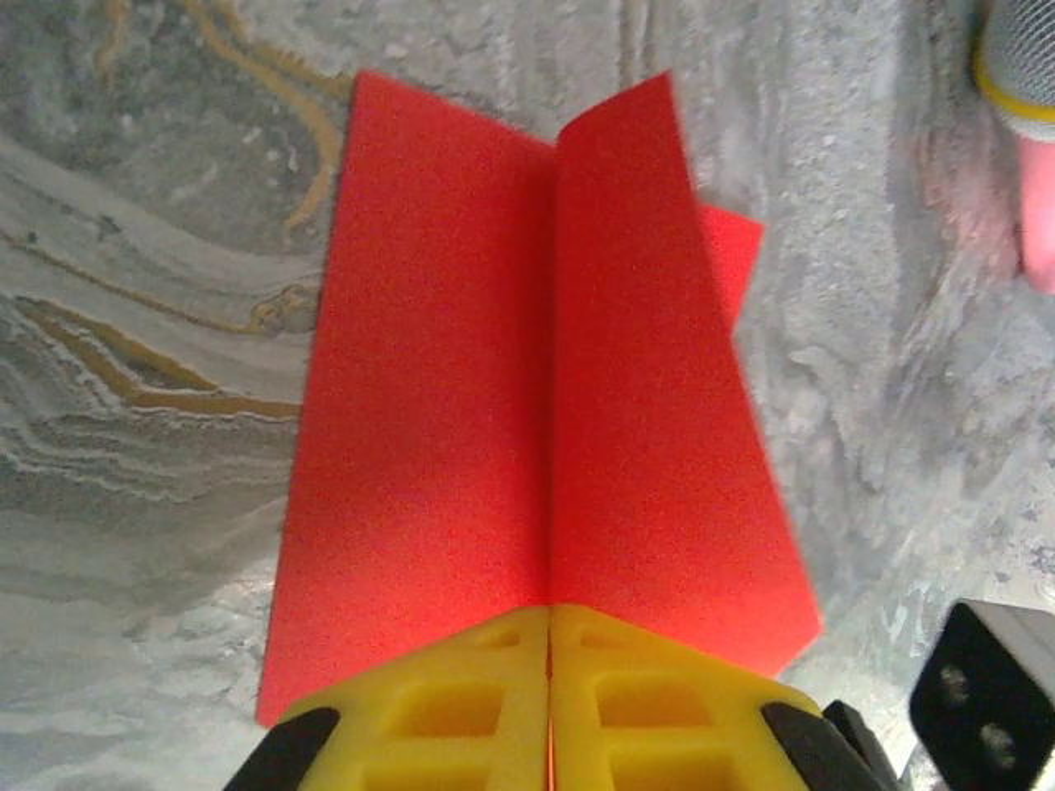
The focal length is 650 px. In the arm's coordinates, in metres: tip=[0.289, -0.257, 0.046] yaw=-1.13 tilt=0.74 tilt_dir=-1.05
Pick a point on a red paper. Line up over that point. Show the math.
Red paper: pixel (426, 503)
Going straight down, the gripper lands at: (442, 557)
Gap right in the image ≈ -0.002 m
Gap up in the image ≈ 0.011 m
Image right, in the arm's axes = (cos(yaw), sin(yaw)) = (cos(-1.13), sin(-1.13)) = (0.427, -0.904)
Image up, in the arm's axes = (-sin(yaw), cos(yaw)) = (0.904, 0.427)
Move = gap right × image right + gap up × image up = -0.002 × (0.427, -0.904) + 0.011 × (0.904, 0.427) = (0.009, 0.007) m
Target = tip + move = (0.289, -0.257) + (0.009, 0.007) = (0.298, -0.250) m
Distance to move = √(0.009² + 0.007²) = 0.011 m
Lined up already (within 0.02 m)? 0.011 < 0.02, so yes
